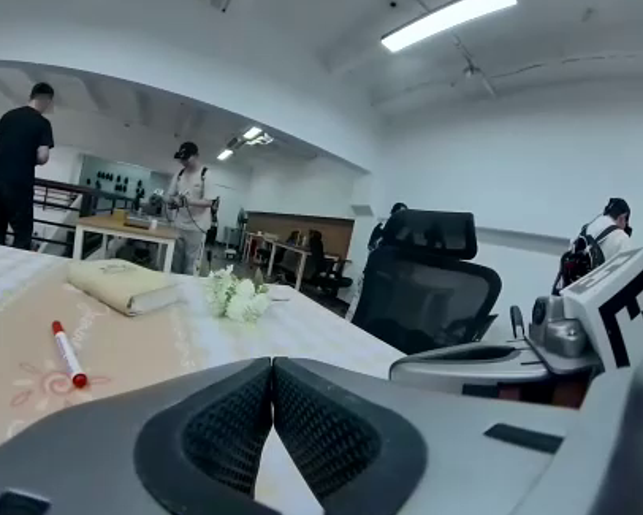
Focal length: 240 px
- From the camera, how far is the red pen located at [68, 355]? No need to be exact. Use a full sentence.
- In camera coordinates, the red pen located at [68, 355] has a depth of 18 cm.
- Give an estimate of the distance between the red pen located at [68, 355] and the point at [154, 330]. No need to be exact. Use a full sentence.
- The Euclidean distance from the red pen located at [68, 355] to the point at [154, 330] measures 16 cm.
- By what amount is the point at [353, 357] deeper than the point at [258, 414]? No need to be exact. Use a full sentence.
- Relative to the point at [258, 414], the point at [353, 357] is further back by 39 cm.
- How far does the point at [251, 219] lie from the point of view of this shot? No need to be exact. Use a full sentence.
- Measured from the camera, the point at [251, 219] is 564 cm away.
